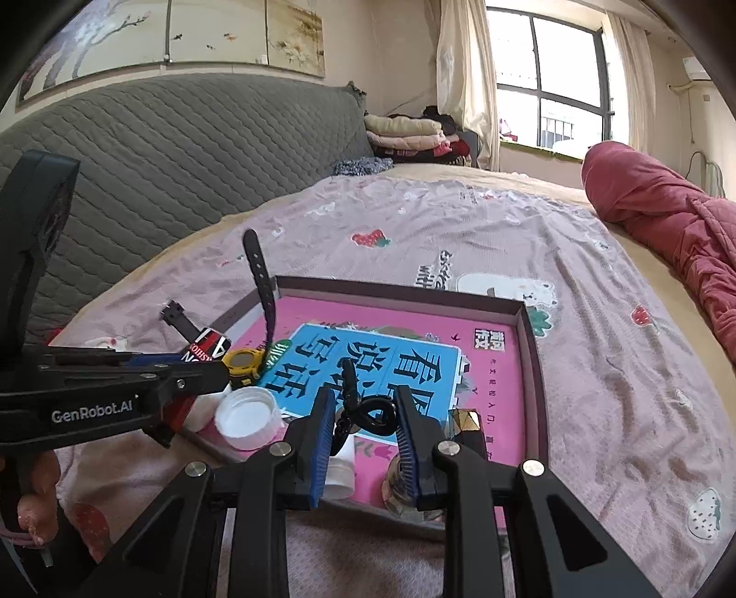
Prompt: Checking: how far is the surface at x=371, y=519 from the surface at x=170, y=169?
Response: 34.2 inches

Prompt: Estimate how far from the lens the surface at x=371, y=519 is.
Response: 4.7 inches

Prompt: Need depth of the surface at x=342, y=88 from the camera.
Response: 53.6 inches

